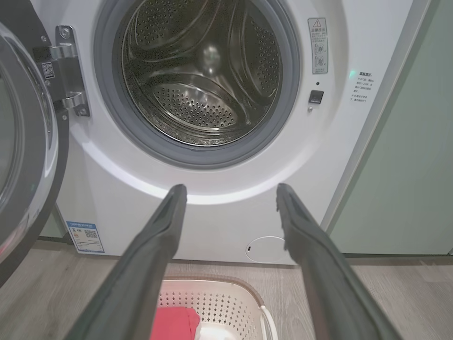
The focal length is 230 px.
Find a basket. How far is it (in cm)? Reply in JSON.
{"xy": [226, 301], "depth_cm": 47.1}
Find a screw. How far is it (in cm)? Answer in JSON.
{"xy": [64, 32], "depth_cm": 33.1}
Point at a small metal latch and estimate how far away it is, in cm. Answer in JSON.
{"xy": [56, 58], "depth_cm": 32.4}
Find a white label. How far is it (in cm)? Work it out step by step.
Pixel: (318, 29)
Edges: (316, 18), (322, 73)
Size in the image = √((322 - 316)² + (73 - 18)²) = 55 px
Real size ≈ 8.0 cm
Depth = focal length × real size / size in the image = 230 × 8.0 / 55 = 33.5 cm
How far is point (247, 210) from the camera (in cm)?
52.3
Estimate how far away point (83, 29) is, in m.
0.34
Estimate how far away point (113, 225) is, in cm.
54.0
